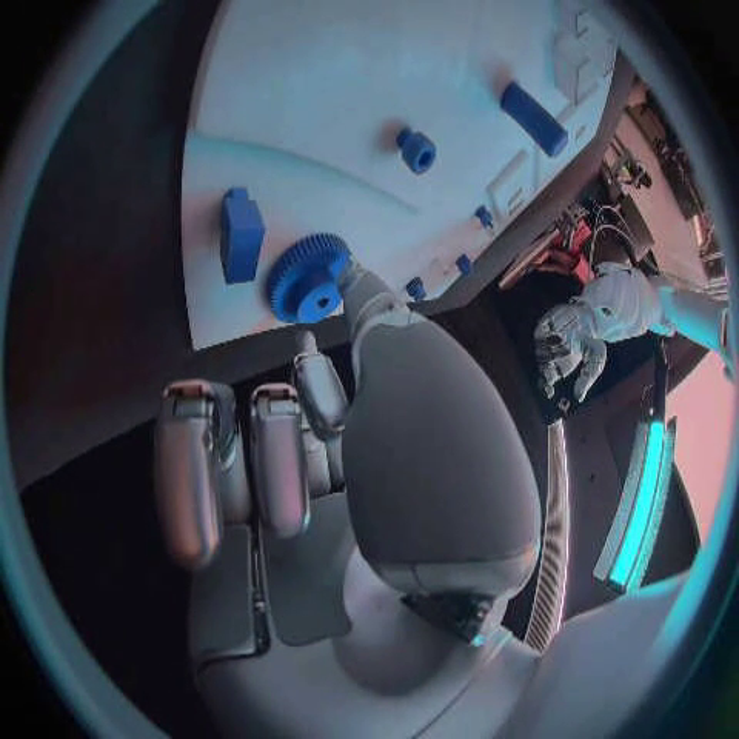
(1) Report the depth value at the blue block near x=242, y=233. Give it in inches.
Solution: approximately 2.3 inches
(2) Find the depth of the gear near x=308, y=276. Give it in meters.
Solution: approximately 0.115 meters
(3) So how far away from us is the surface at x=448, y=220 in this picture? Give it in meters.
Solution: approximately 0.172 meters
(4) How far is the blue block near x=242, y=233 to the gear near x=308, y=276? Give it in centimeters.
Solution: approximately 5.9 centimeters
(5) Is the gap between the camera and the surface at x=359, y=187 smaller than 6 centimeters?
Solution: no
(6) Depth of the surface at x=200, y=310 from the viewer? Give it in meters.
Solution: approximately 0.098 meters
